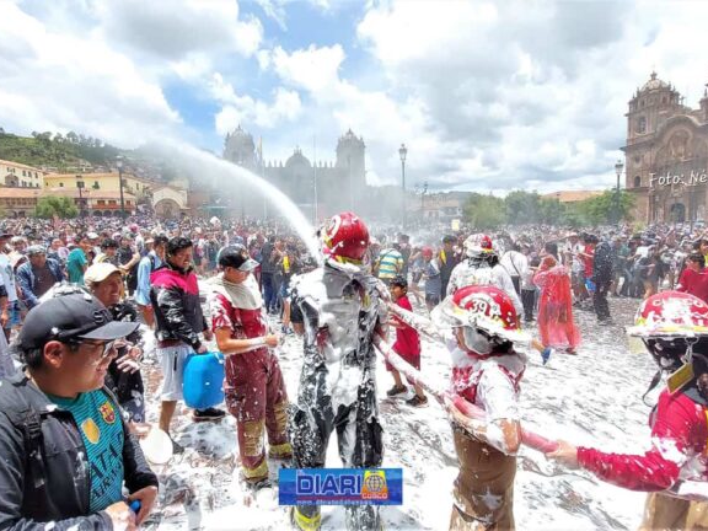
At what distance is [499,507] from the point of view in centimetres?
221

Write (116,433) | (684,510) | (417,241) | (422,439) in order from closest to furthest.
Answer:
(116,433) → (684,510) → (422,439) → (417,241)

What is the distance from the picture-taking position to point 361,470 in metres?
2.21

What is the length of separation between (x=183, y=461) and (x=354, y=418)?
7.32ft

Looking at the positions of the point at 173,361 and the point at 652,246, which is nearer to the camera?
the point at 173,361

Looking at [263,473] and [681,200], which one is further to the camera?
[681,200]

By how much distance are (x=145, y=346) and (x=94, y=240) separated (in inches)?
367

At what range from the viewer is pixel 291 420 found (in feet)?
9.36

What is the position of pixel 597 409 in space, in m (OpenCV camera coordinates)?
(3.13, 1.86, 5.49)

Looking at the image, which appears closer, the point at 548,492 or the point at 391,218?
the point at 548,492

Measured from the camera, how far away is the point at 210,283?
337 centimetres

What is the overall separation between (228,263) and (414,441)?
2767 millimetres

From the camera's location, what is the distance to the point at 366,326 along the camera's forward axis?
2813 mm

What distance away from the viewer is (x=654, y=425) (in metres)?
1.88

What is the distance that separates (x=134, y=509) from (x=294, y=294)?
1.49m

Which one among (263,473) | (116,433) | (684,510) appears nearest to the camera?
(116,433)

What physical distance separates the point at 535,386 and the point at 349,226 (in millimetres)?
4847

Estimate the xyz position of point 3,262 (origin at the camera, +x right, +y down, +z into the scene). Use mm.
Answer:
(-5620, -47, 6479)

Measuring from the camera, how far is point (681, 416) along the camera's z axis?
180 cm

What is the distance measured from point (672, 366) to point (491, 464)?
37.3 inches

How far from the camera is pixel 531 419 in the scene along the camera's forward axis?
5024 mm

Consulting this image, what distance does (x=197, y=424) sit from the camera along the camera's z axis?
4783mm

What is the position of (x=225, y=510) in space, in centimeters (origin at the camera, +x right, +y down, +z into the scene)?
(-103, 195, 328)
